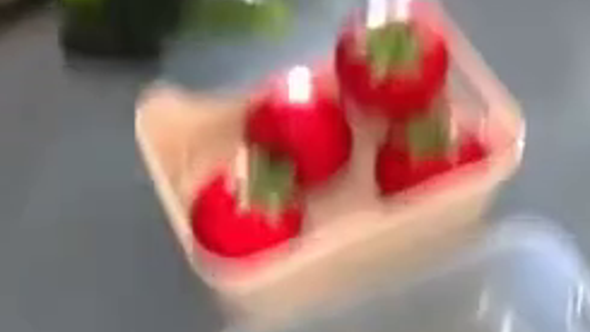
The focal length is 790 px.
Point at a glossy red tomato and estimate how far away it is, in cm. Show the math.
Position in the image: (295, 119)
Edges: (264, 92), (347, 157)
Span in pixels = sqrt((347 - 264)^2 + (157 - 92)^2) = 105 px
Actual span ≈ 6.5 cm
Distance = focal length * actual span / span in pixels = 790 * 6.5 / 105 = 48.9 cm
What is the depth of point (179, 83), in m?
0.59
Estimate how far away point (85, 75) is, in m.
0.60
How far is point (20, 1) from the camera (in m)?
0.63
